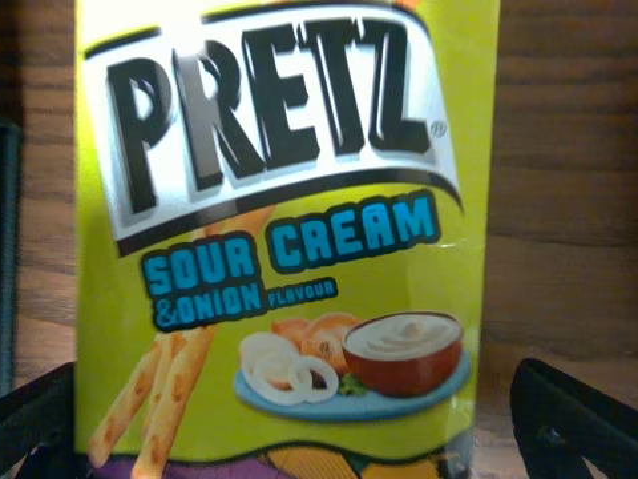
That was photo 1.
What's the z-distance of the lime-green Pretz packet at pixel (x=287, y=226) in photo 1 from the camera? Approximately 7.5 cm.
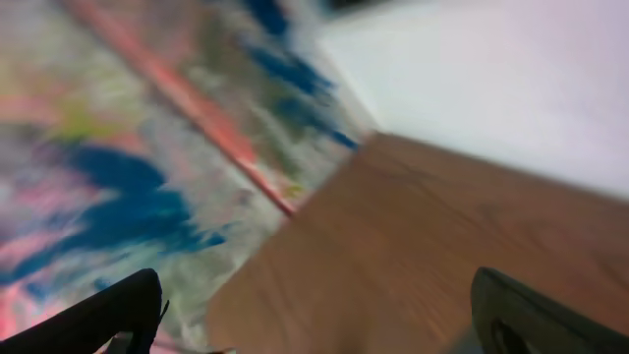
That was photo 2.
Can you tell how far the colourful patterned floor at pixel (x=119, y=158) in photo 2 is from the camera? The camera is 85.3 cm from the colourful patterned floor at pixel (x=119, y=158) in photo 2.
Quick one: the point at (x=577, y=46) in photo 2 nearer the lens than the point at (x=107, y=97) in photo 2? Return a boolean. true
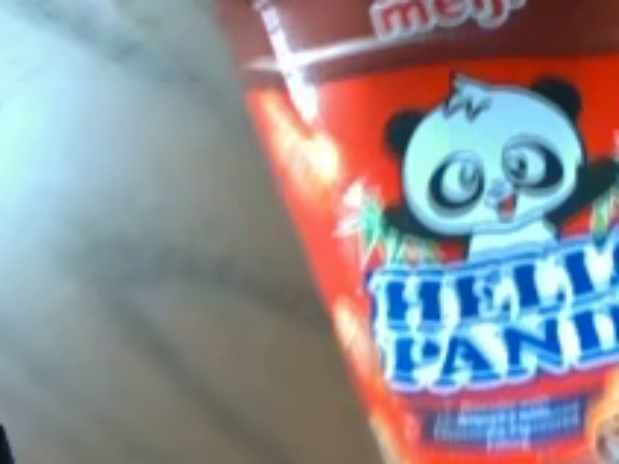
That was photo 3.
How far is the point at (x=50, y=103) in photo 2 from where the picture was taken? Close to 76.5 cm.
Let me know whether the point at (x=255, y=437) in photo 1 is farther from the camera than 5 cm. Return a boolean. true
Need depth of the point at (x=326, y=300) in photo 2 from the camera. About 72.2 cm.
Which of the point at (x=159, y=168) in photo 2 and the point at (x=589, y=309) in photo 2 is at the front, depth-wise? Going with the point at (x=589, y=309) in photo 2.
